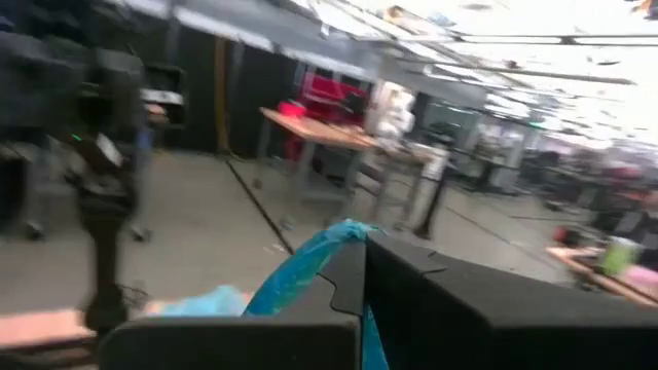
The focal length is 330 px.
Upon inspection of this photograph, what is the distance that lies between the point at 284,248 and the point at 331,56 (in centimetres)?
362.9

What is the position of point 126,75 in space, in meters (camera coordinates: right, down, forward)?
(-0.140, -0.077, 0.227)

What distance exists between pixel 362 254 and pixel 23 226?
9.915ft

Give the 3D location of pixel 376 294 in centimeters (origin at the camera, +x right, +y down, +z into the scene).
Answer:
(1.2, 2.8, 8.7)

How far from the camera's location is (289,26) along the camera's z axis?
5.03 m

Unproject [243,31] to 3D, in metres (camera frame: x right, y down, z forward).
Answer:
(-1.261, -2.255, 4.795)

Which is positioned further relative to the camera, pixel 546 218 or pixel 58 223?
pixel 546 218

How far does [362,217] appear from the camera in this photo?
391.4 cm

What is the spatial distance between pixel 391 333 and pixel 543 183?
6.28m

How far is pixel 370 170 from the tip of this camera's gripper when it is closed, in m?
3.64

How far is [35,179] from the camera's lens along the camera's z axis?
2.16 metres

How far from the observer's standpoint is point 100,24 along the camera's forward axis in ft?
0.90

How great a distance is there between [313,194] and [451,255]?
1.72m

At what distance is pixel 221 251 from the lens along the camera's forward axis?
267.8cm

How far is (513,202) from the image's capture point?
5683 millimetres

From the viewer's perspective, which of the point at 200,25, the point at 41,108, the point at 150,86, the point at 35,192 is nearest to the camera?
the point at 41,108

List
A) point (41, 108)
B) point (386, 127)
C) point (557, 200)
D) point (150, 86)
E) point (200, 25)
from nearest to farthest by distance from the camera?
point (41, 108)
point (150, 86)
point (386, 127)
point (200, 25)
point (557, 200)

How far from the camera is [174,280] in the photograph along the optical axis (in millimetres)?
2213

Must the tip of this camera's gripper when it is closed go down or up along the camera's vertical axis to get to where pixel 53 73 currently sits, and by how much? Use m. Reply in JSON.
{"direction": "up", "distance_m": 0.091}

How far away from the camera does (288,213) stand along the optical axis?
3.48 meters

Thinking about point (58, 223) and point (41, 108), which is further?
point (58, 223)

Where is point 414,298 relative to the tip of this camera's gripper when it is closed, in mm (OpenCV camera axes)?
(5, 3, -47)

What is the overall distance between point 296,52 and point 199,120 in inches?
71.88

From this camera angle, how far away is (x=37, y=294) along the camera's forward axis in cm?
175.9

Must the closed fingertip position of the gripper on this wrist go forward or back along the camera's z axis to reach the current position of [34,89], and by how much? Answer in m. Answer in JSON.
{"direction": "forward", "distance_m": 0.104}

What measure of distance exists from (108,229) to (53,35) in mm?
403

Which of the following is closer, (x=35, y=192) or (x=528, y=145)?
(x=35, y=192)
